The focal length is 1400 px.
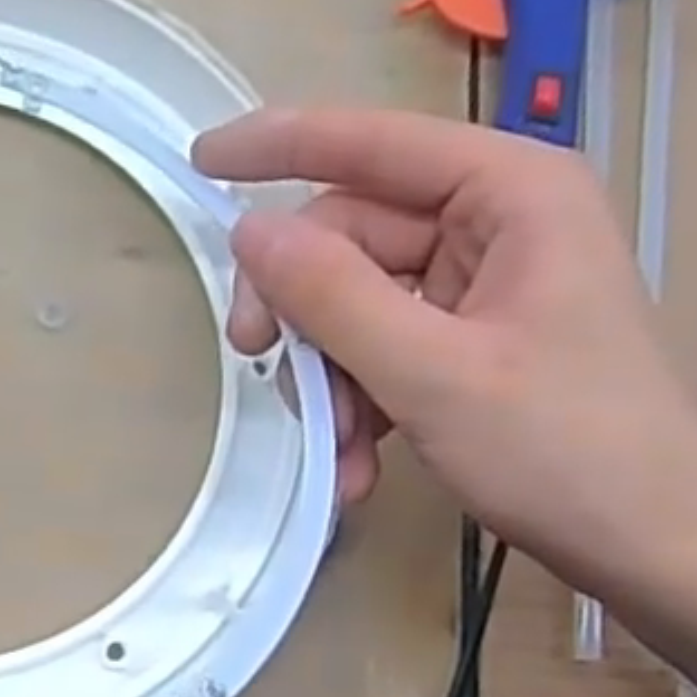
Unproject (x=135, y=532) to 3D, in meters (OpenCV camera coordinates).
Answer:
(-0.058, 0.050, 0.372)

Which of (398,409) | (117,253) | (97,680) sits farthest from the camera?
(117,253)

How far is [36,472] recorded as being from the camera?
0.38 metres

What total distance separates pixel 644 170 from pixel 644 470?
166 millimetres

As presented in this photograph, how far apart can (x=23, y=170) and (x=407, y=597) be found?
161 mm

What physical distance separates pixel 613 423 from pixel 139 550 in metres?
0.14

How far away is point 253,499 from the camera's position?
1.225 ft

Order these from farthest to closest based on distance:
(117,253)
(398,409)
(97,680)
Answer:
(117,253) → (97,680) → (398,409)

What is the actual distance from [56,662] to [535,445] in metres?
0.14

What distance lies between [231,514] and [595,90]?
0.17 m

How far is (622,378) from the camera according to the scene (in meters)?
0.30

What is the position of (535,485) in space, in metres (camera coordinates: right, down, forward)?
(0.039, 0.029, 0.294)

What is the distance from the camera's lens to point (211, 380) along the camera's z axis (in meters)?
0.38

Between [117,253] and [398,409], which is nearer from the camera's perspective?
[398,409]

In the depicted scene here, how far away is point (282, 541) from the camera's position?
0.37 meters

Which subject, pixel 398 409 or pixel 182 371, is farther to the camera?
pixel 182 371

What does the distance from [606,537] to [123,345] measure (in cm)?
15.4

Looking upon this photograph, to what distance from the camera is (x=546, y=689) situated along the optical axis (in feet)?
1.29

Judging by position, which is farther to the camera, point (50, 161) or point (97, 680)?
point (50, 161)

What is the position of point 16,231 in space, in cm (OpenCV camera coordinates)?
(-9.2, -3.2, 38.8)

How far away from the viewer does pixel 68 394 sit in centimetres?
38.2

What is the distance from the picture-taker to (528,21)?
0.42 metres

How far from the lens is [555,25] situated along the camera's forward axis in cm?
41.8
